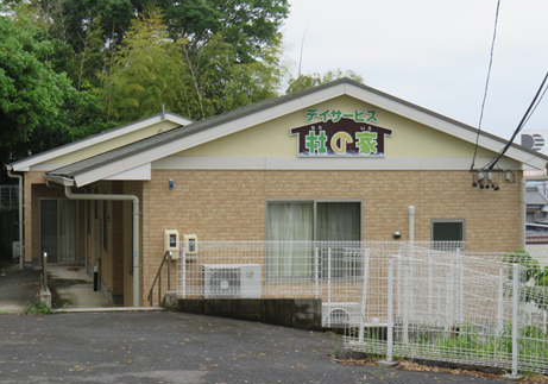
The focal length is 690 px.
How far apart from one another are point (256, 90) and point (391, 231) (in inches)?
857

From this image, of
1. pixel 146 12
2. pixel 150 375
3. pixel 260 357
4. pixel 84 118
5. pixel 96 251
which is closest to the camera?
pixel 150 375

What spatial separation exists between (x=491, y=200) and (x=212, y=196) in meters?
5.72

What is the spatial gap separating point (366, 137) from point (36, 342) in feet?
24.2

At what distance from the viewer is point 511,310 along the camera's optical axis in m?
7.84

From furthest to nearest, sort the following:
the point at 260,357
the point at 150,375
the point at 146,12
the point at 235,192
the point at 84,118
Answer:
the point at 146,12
the point at 84,118
the point at 235,192
the point at 260,357
the point at 150,375

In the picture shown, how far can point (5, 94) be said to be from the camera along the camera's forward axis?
22.9 metres

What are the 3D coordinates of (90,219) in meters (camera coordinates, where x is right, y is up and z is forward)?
(-5.44, -0.81, 20.29)

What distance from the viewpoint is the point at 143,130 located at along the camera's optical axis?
65.8ft

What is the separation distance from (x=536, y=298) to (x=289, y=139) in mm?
6440

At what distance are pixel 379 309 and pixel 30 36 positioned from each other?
18.5m

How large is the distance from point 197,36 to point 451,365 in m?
36.2

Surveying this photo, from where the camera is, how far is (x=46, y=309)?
1139 centimetres

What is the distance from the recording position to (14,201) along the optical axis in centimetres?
2666

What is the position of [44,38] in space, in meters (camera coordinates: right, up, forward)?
(-10.38, 6.94, 30.99)

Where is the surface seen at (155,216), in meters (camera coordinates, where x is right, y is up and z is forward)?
(-2.17, -0.45, 12.47)

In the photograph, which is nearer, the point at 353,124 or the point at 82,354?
the point at 82,354

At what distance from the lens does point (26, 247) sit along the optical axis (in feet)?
71.3

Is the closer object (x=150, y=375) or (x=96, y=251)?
(x=150, y=375)

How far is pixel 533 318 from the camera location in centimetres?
777

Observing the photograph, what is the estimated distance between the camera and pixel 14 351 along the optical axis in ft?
27.1

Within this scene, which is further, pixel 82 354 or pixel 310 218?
pixel 310 218

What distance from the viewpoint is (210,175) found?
505 inches
